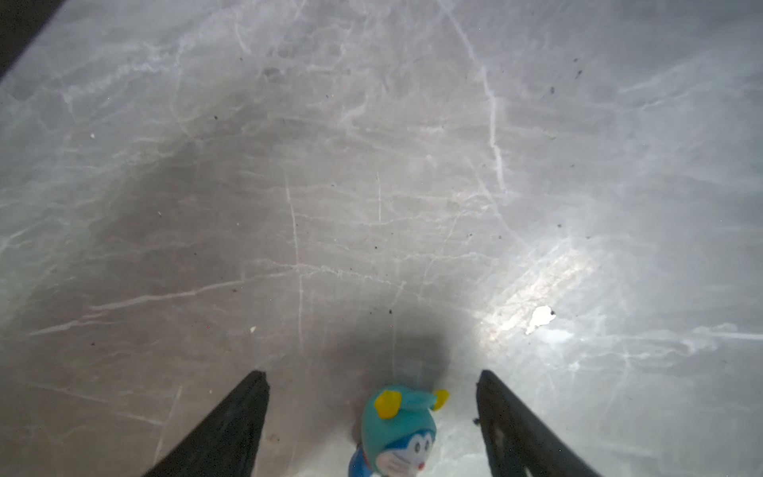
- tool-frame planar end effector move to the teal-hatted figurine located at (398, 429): 0.3 inches to the right, then 0.4 inches down
